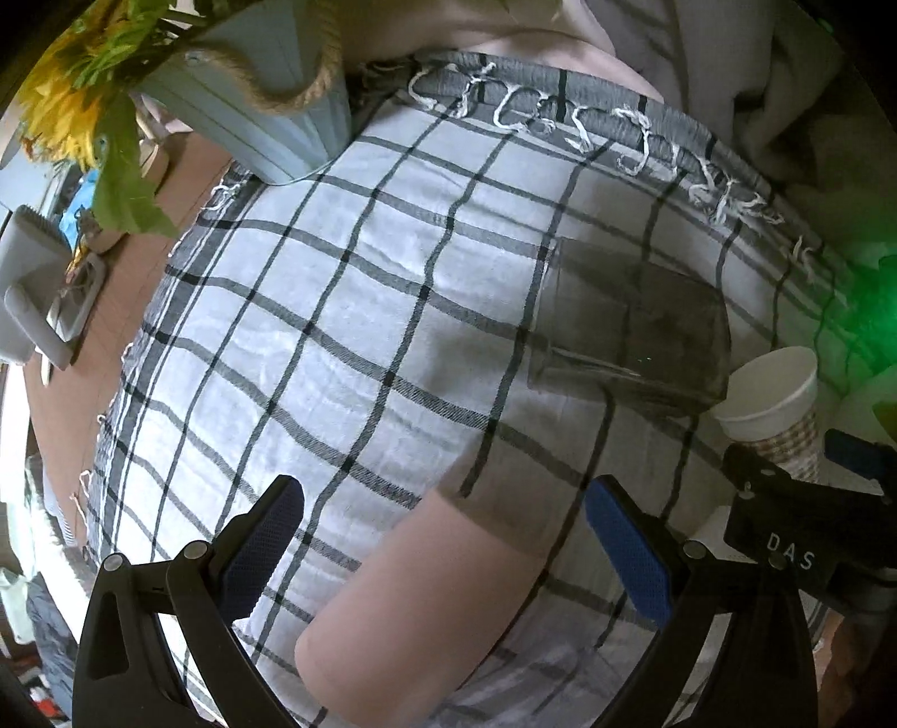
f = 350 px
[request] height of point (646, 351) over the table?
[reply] About 5 cm
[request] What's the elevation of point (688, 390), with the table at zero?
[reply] About 5 cm
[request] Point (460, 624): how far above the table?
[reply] About 6 cm
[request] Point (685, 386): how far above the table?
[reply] About 5 cm
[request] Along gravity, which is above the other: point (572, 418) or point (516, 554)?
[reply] Point (516, 554)
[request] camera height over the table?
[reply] About 18 cm
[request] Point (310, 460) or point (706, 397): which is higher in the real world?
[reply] Point (706, 397)
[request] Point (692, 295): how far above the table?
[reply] About 5 cm
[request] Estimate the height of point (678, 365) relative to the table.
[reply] About 5 cm
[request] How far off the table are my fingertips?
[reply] About 4 cm
